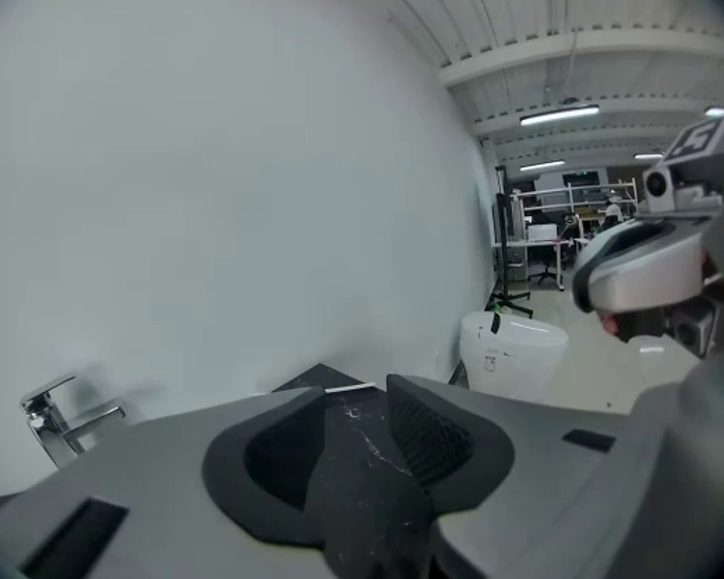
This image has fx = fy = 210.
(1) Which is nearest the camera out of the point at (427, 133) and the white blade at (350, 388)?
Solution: white blade at (350, 388)
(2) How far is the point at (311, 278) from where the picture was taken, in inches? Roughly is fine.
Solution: 20
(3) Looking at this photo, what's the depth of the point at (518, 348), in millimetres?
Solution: 1081
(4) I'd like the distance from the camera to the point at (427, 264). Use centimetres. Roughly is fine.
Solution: 108
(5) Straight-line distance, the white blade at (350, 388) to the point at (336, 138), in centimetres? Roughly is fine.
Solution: 69
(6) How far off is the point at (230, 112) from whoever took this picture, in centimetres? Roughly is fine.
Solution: 32
